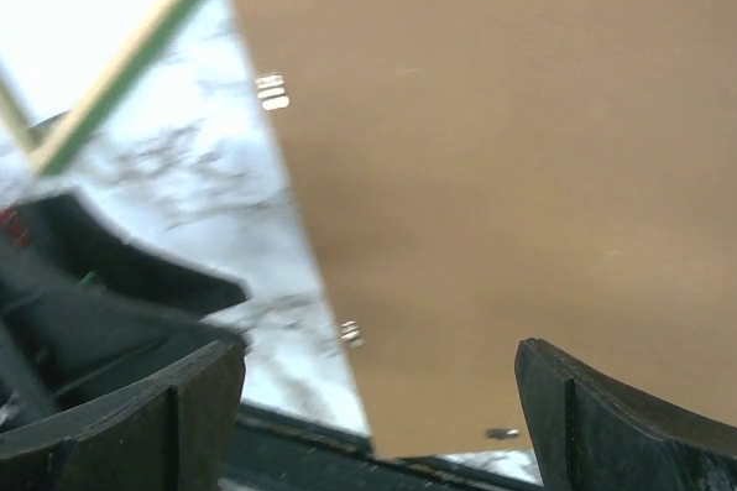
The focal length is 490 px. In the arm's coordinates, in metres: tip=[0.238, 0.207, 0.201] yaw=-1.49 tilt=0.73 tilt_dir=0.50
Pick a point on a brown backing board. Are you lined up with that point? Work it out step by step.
Brown backing board: pixel (553, 165)
Spot straight below the gripper: (487, 260)
Offset right in the image: about 0.039 m
Offset up in the image: about 0.061 m
Image right, in the arm's axes = (cos(yaw), sin(yaw)) = (cos(-1.49), sin(-1.49)) = (0.081, -0.997)
Image up, in the arm's axes = (-sin(yaw), cos(yaw)) = (0.997, 0.081)
Move = offset right * image right + offset up * image up = 0.039 * (0.081, -0.997) + 0.061 * (0.997, 0.081) = (0.064, -0.034) m
Goal = tip + move = (0.238, 0.207) + (0.064, -0.034) = (0.302, 0.173) m
Length of the move = sqrt(0.064^2 + (-0.034)^2) = 0.072 m
Lined up (within 0.02 m)? 0.072 >= 0.02, so no
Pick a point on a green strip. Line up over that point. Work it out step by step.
Green strip: pixel (155, 43)
Spot straight below the gripper: (487, 260)
Offset right in the image: about -0.256 m
Offset up in the image: about 0.158 m
Image right, in the arm's axes = (cos(yaw), sin(yaw)) = (cos(-1.49), sin(-1.49)) = (0.081, -0.997)
Image up, in the arm's axes = (-sin(yaw), cos(yaw)) = (0.997, 0.081)
Move = offset right * image right + offset up * image up = -0.256 * (0.081, -0.997) + 0.158 * (0.997, 0.081) = (0.137, 0.268) m
Goal = tip + move = (0.238, 0.207) + (0.137, 0.268) = (0.375, 0.475) m
Length of the move = sqrt(0.137^2 + 0.268^2) = 0.301 m
Lined up before the move (within 0.02 m)? 0.301 >= 0.02, so no
